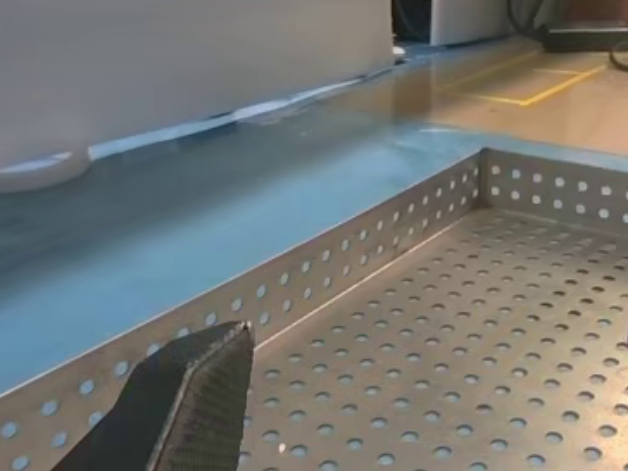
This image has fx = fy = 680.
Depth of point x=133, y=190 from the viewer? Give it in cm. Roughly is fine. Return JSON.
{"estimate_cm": 53}

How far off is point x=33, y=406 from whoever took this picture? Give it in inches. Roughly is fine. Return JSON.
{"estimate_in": 10}

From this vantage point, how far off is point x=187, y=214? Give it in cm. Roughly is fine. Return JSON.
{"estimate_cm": 48}

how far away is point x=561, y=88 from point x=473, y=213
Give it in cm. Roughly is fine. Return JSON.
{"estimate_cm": 36}

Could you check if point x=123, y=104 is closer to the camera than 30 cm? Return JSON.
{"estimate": false}

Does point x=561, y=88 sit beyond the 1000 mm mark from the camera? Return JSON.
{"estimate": false}

